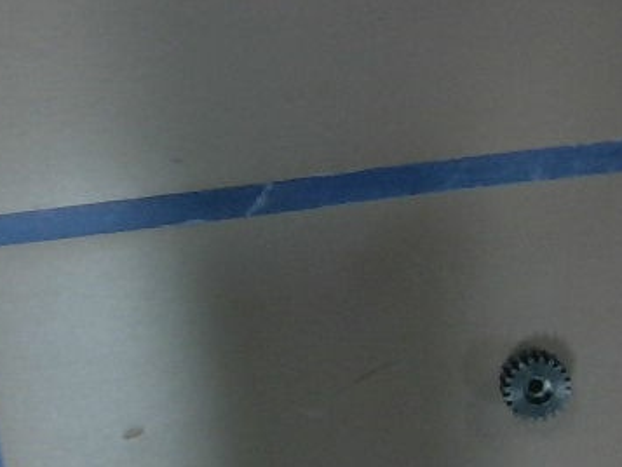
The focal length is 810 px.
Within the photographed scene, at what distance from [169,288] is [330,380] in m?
0.061

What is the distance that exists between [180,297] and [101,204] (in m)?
0.038

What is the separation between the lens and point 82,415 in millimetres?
273

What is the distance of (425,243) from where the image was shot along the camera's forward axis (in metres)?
0.258

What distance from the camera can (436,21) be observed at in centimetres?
24.8

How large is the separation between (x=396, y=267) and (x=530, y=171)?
5.2 centimetres

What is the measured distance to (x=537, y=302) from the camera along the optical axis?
0.848 feet

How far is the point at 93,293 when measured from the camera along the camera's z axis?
0.267 meters

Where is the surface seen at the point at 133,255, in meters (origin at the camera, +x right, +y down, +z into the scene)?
(-0.057, 0.007, 0.264)

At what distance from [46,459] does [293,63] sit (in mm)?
157

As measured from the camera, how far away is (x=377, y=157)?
0.255 metres

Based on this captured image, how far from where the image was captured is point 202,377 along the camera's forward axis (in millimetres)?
269

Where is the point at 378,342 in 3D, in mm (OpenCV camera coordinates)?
(22, 36, 264)

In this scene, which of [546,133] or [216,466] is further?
[216,466]

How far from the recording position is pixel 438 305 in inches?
10.26

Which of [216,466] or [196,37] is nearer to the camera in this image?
[196,37]

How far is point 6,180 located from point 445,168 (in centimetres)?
13.9

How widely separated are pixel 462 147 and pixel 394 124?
0.073 feet

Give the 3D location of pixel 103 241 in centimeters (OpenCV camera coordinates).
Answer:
(-6.7, 0.3, 26.4)

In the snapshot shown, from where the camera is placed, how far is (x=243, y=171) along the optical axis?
258 mm
